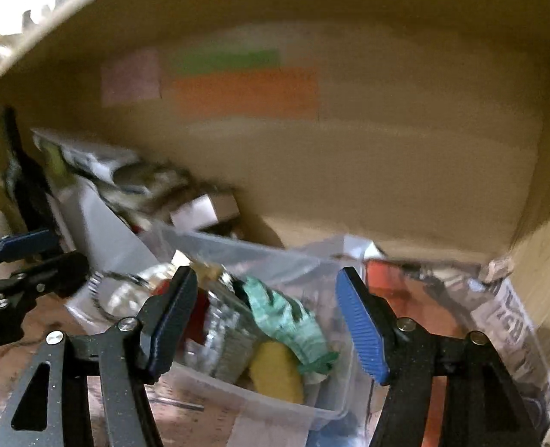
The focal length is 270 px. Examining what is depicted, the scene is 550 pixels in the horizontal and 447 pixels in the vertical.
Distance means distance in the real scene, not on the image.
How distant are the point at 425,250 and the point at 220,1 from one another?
1.308ft

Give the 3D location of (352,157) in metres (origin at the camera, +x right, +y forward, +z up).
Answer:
(0.097, 0.314, 0.080)

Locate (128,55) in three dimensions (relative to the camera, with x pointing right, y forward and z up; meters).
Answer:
(-0.237, 0.319, 0.270)

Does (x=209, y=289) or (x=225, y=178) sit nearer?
(x=209, y=289)

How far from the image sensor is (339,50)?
0.822 feet

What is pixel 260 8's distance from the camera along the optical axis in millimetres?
203

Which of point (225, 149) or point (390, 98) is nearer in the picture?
point (390, 98)

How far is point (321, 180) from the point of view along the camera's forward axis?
342 millimetres

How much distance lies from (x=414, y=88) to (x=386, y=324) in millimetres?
279

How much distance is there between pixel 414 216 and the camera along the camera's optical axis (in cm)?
32.4

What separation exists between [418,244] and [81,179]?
485 millimetres

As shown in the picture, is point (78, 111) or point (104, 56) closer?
point (104, 56)

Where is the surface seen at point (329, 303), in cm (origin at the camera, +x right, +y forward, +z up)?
(6.7, 30.9, -9.8)

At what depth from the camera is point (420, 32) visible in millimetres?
206

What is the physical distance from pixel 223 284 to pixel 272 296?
0.045 meters

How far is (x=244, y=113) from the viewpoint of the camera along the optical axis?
1.070 ft

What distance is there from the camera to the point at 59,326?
24.7cm

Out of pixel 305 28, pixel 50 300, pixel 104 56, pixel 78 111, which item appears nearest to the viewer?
pixel 305 28

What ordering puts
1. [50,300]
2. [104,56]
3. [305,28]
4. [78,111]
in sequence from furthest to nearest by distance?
[78,111] → [104,56] → [50,300] → [305,28]

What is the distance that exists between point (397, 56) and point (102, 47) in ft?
1.263

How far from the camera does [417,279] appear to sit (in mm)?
349

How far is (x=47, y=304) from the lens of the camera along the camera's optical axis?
0.902ft

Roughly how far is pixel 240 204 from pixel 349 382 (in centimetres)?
29.8
